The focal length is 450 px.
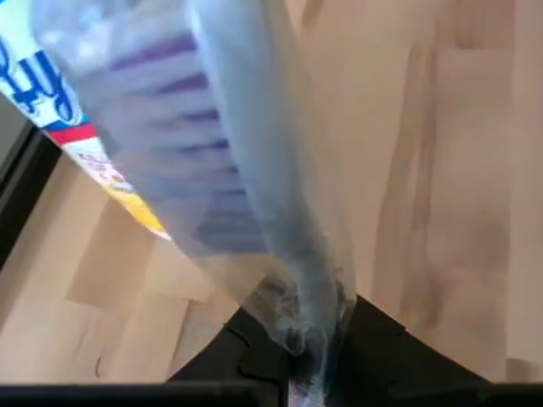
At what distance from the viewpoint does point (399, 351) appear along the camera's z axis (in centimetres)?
6.8

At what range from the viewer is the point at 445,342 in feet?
0.619

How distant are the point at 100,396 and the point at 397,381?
4.0cm

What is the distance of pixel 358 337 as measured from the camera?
73 mm

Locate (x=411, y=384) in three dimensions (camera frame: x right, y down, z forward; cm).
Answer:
(1.8, 2.3, 5.7)

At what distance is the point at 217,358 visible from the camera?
6.5 centimetres

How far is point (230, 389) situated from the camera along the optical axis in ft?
0.116

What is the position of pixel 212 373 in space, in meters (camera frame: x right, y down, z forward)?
(-0.008, 0.023, 0.060)

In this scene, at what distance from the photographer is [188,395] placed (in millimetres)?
35

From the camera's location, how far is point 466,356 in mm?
184

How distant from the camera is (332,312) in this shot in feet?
0.275
